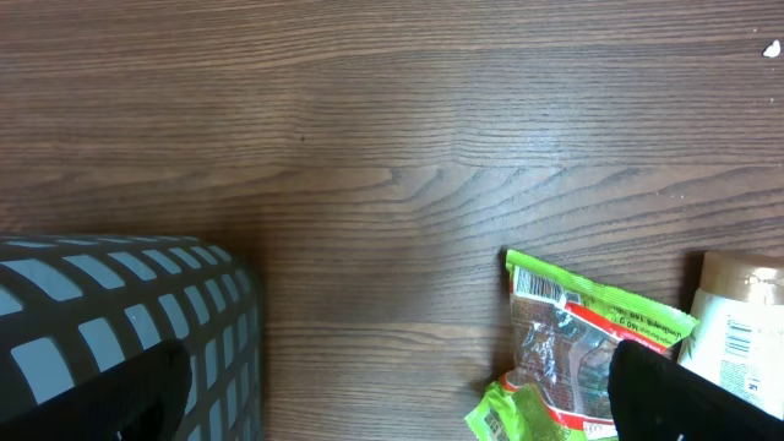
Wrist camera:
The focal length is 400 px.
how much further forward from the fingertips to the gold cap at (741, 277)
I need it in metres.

0.149

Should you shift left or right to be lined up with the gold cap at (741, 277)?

right

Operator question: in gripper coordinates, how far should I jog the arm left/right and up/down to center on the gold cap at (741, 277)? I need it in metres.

right 0.232; down 0.076

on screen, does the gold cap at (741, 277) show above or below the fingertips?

above

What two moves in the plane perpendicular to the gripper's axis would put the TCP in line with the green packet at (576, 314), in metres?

right 0.126; down 0.105

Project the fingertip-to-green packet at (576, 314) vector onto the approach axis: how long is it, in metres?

0.147

